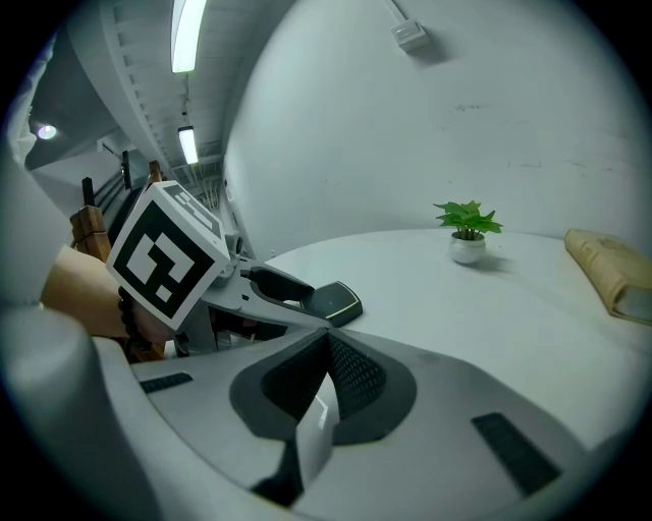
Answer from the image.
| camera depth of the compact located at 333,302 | 183 mm |
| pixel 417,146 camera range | 360 mm |
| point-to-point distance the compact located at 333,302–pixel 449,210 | 226 mm |
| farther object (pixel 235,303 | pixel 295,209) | Pixel 295,209 |
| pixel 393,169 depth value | 448 mm |
